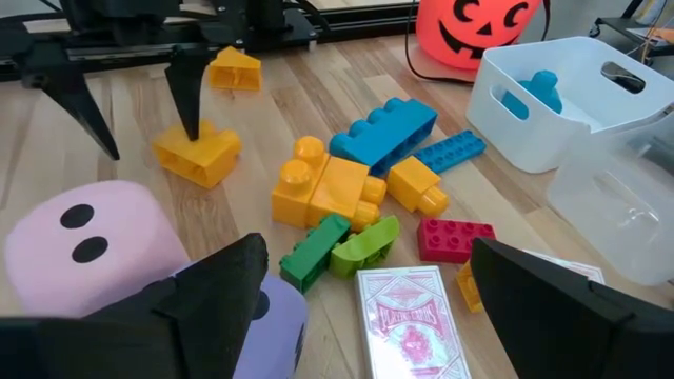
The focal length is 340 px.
In the pointing direction, the distance still to close between the jaws and the red block at pixel column 445, row 236 is 165 mm.
Aiming the tool tip at the card at pixel column 411, row 335 without moving forward requires 40 mm to the right and 120 mm down.
Relative to the end effector, the chunky blue plastic block at pixel column 382, row 138 falls on the right.
Aligning the TCP with the red block at pixel column 445, row 236 requires a shift to the right.
Moving straight along its axis, the tool tip reaches the level of the chunky blue plastic block at pixel column 382, row 138 after 250 mm.
